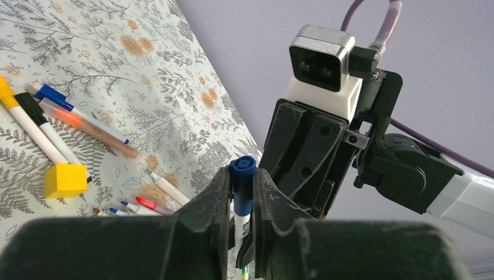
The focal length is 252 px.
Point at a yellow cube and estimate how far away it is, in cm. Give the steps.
Location: (66, 180)
Edge pixels: (66, 163), (66, 197)
Size in pixels = 197 - 163 = 34 px
True size ≈ 3.2 cm
Distance from the camera = focal length * true size / size in pixels = 252 * 3.2 / 34 = 23.7 cm
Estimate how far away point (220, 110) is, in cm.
57.2
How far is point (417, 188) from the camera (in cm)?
24.0
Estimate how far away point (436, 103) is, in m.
0.523
